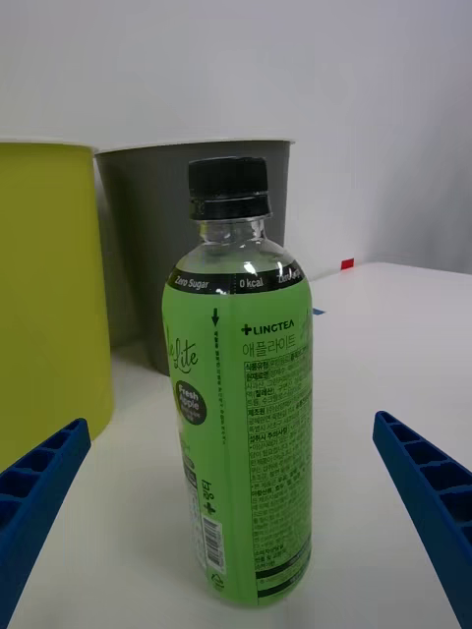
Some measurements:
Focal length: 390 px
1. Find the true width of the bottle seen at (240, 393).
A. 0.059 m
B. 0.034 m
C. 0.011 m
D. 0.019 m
A.
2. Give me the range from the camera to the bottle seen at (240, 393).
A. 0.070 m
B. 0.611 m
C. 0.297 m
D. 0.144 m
D.
